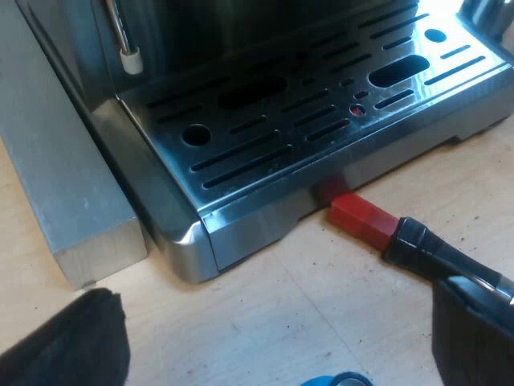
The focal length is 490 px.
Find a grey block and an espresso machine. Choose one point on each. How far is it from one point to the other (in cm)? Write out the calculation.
Grey block: at (73, 201), depth ≈ 29.6 cm
Espresso machine: at (241, 217), depth ≈ 29.8 cm
Offset in the image plane ≈ 10.2 cm
Depth offset = 29.8 - 29.6 = 0.2 cm
Distance = sqrt(offset in the image plane^2 + depth offset^2) = sqrt(10.2^2 + 0.2^2) = 10.2 cm
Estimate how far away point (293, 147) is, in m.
0.326
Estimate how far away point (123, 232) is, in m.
0.298
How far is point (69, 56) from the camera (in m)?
0.322
